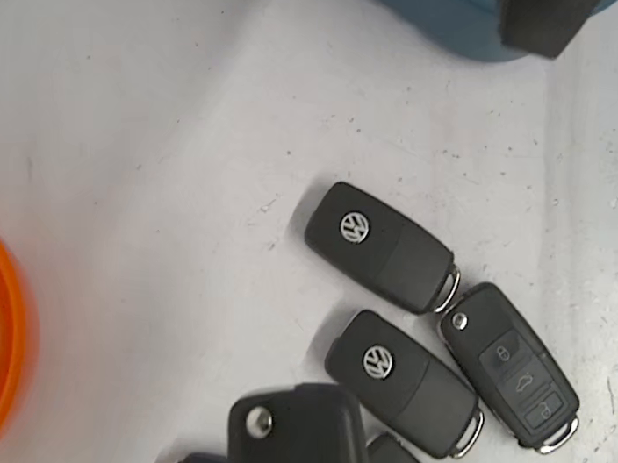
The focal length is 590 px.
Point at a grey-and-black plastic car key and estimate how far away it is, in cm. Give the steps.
Position in the image: (381, 365)
Edge pixels: (338, 337), (475, 438)
Size in pixels = √((475 - 338)² + (438 - 337)²) = 170 px
Actual size ≈ 6.8 cm
Depth = focal length × actual size / size in pixels = 590 × 6.8 / 170 = 23.6 cm
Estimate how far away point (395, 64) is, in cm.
28.2
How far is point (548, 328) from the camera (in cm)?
26.2
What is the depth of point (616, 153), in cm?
27.7
